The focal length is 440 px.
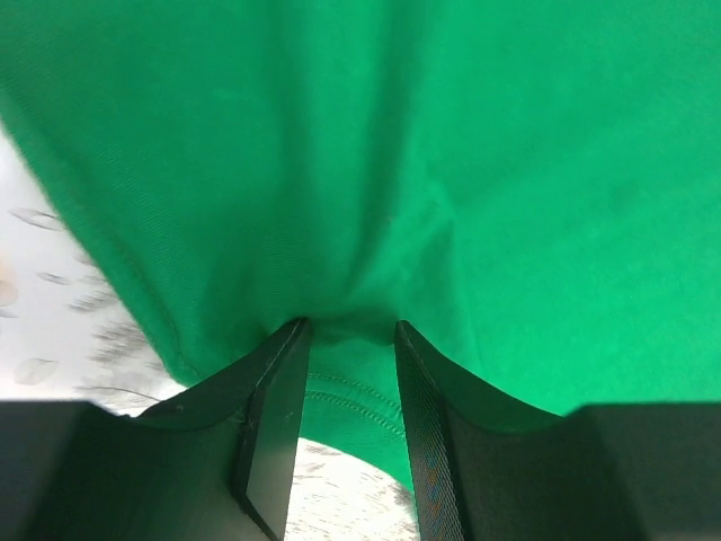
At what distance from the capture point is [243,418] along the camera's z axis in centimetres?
7.1

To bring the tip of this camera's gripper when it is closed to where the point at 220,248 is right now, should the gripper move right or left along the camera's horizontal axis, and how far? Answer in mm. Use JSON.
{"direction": "left", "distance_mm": 37}

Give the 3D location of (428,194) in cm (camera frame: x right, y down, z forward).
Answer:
(2.3, -2.4, 13.4)

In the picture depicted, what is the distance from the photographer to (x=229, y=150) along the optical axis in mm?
118

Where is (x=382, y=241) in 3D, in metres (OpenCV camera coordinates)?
(0.009, -0.010, 0.136)

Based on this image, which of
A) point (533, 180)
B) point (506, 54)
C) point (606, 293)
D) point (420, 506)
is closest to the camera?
point (420, 506)

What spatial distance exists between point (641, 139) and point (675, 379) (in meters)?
0.121

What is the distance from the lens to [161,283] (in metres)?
0.129

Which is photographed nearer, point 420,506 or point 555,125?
point 420,506

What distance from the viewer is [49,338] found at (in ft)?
0.429

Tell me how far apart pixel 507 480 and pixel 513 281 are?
0.118 metres

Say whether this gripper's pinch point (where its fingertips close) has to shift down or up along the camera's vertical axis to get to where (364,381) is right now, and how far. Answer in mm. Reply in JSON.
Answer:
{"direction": "down", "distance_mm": 23}

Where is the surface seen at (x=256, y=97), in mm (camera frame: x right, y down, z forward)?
(-24, -45, 112)

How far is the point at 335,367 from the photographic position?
0.534 ft

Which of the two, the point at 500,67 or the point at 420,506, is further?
the point at 500,67

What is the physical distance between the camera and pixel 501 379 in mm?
183

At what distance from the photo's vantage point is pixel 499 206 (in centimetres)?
14.2

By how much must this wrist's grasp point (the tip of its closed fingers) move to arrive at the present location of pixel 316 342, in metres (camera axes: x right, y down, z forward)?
(-0.011, 0.006, 0.005)

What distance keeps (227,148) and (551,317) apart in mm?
133

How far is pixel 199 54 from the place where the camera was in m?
0.104

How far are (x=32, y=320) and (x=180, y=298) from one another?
0.042 meters

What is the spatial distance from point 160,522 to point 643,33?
0.155 metres

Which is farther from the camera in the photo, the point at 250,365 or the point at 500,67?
the point at 500,67

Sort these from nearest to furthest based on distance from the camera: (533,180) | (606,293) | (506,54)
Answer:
(506,54) < (533,180) < (606,293)

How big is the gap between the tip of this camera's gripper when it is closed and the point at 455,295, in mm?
39

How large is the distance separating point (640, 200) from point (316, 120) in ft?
0.374

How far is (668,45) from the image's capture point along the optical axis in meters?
0.122
